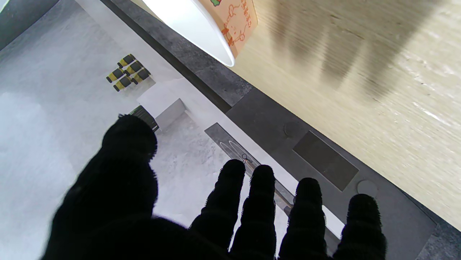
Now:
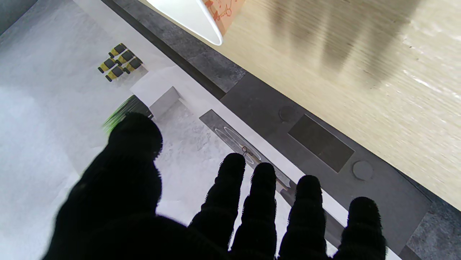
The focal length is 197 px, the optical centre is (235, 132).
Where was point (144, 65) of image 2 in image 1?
[152, 76]
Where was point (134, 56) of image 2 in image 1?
[142, 67]
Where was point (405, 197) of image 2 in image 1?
[410, 218]
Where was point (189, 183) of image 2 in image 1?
[193, 196]
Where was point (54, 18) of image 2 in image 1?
[65, 27]
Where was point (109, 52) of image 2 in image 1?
[118, 63]
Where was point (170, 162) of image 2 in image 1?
[174, 175]
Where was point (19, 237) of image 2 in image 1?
[18, 245]
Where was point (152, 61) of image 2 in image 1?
[160, 73]
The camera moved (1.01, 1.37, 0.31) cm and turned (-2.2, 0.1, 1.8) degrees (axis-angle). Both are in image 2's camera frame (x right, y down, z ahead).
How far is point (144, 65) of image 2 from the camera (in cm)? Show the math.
Same point in image 1: (152, 76)
Lens distortion: small
With the camera's turn undone = (152, 76) rotated by (2.2, -0.1, -1.8) degrees = (149, 70)
Parallax in x = 149 − 144 = 5 px, too small to triangulate
Depth by eye ≈ 51.4 cm
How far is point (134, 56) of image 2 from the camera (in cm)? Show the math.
Same point in image 1: (142, 67)
Lens distortion: small
With the camera's turn undone = (142, 67) rotated by (2.2, -0.1, -1.8) degrees = (138, 61)
Parallax in y = 61 − 56 = 5 px, too small to triangulate
Depth by eye ≈ 52.5 cm
